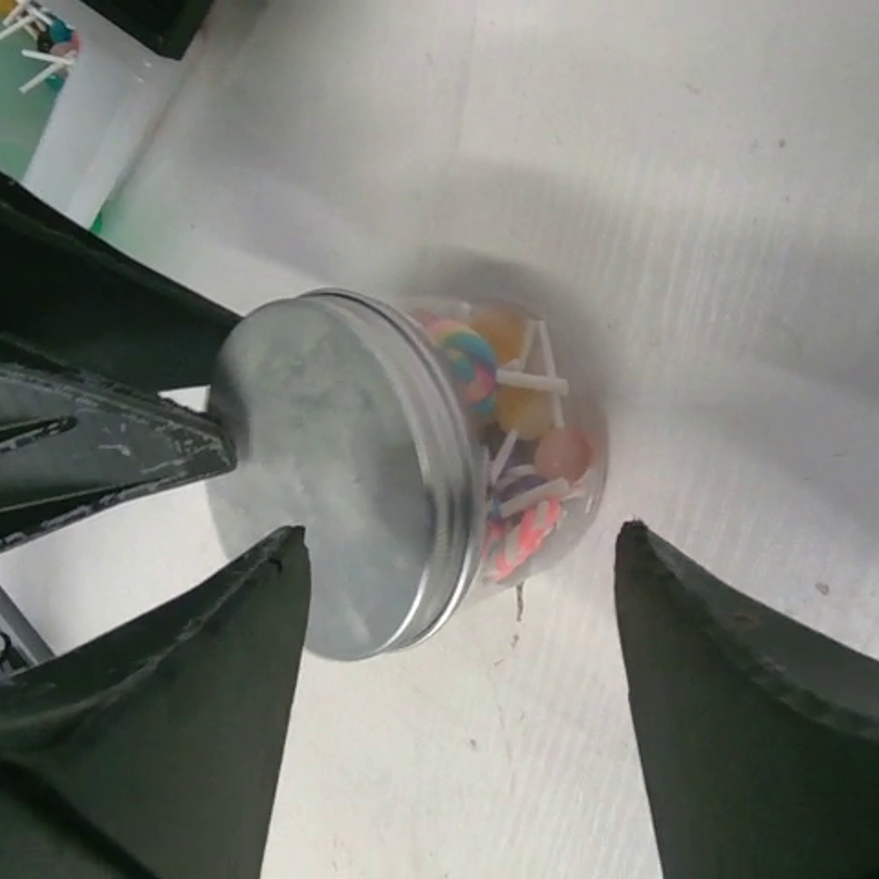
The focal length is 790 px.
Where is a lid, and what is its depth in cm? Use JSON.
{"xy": [334, 407], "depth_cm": 16.3}
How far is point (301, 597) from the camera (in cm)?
14.2
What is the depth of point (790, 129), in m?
0.158
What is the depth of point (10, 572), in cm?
56.1
